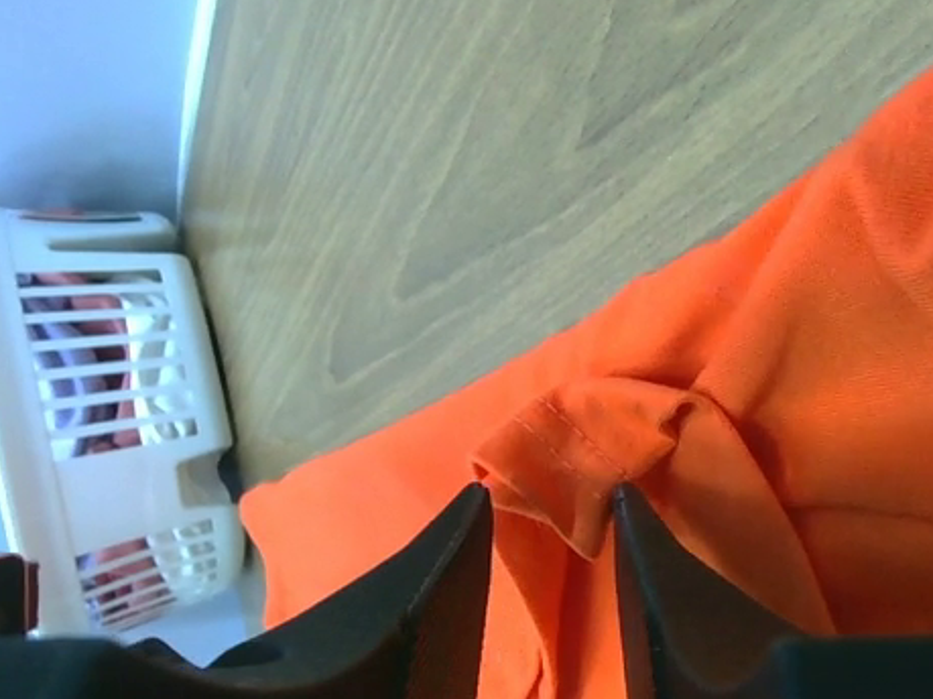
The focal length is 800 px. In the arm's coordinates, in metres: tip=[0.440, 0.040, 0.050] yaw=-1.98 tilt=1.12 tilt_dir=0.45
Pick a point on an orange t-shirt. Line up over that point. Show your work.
Orange t-shirt: at (925, 401)
Going straight down, the gripper lands at: (598, 488)
Offset right in the image ≈ 0.062 m
Offset up in the image ≈ 0.029 m
Image right, in the arm's axes = (cos(yaw), sin(yaw)) = (cos(-1.98), sin(-1.98)) = (-0.398, -0.917)
Image up, in the arm's axes = (-sin(yaw), cos(yaw)) = (0.917, -0.398)
Move = offset right × image right + offset up × image up = 0.062 × (-0.398, -0.917) + 0.029 × (0.917, -0.398) = (0.002, -0.068) m
Target = tip + move = (0.440, 0.040) + (0.002, -0.068) = (0.442, -0.028) m
Distance to move = √(0.002² + (-0.068)²) = 0.068 m
Lined up already (within 0.02 m)? 0.068 ≥ 0.02, so no
